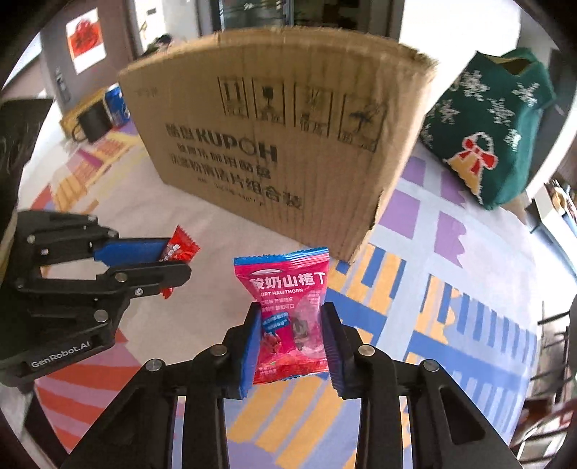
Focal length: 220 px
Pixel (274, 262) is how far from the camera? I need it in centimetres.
11.9 centimetres
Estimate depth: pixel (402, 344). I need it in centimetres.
14.2 centimetres
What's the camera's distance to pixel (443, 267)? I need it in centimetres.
17.3 centimetres
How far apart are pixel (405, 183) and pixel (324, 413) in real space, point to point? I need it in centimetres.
24.3 centimetres
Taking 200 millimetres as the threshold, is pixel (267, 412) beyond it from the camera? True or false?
false
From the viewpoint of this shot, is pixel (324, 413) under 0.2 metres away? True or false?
true
